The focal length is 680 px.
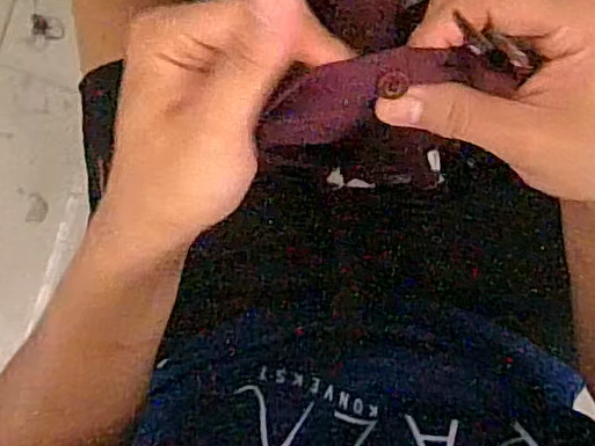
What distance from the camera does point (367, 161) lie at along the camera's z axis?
1.728 ft

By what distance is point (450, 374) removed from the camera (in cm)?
46.7

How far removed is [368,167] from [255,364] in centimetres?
17.6

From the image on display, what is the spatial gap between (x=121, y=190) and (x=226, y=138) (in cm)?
5.5

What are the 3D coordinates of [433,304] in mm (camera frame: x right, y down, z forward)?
(100, 57, 493)

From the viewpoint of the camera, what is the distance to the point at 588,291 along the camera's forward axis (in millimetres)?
356

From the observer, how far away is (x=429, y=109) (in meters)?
0.244

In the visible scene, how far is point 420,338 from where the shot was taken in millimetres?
483

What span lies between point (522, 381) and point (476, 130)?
0.837 feet

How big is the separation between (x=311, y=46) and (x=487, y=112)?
2.75 inches

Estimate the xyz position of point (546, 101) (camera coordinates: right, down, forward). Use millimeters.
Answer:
(94, -46, 243)

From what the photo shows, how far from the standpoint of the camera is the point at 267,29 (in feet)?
0.736

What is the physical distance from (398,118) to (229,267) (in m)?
0.253

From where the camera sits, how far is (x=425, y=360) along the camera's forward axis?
473 millimetres

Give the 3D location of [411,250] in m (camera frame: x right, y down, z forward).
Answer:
(0.088, 0.020, 0.513)

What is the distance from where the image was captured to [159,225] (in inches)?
10.39

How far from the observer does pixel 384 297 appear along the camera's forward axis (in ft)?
1.638
